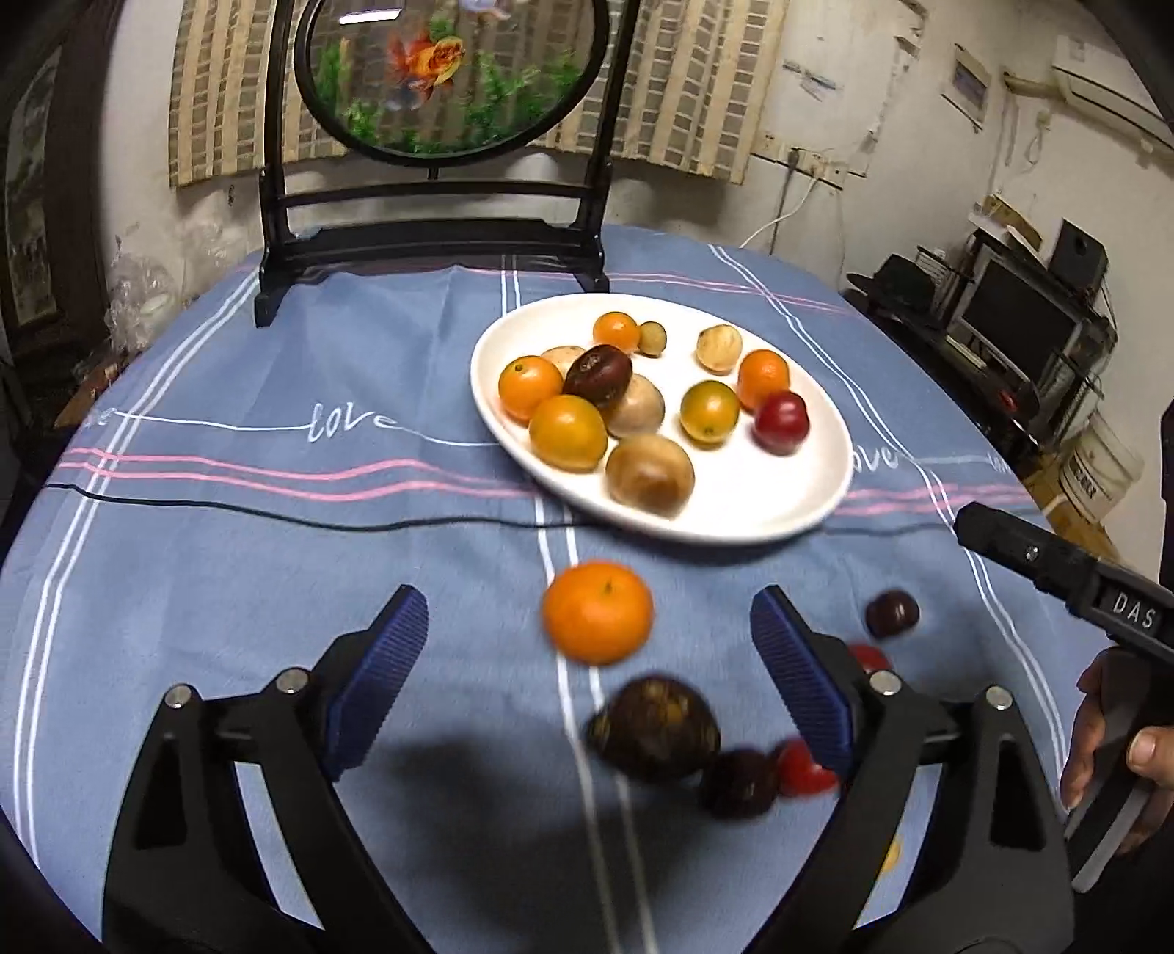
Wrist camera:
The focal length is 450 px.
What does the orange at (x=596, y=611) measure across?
Something like 4.3 cm.
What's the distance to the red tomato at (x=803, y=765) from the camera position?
The depth is 12.8 cm.
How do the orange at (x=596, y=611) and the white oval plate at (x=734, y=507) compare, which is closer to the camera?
The orange.
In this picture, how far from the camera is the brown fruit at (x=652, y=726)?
Maybe 13.8 cm.
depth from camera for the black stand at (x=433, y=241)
About 40.3 cm from the camera.
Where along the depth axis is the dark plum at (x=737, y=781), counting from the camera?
12.5 cm from the camera.
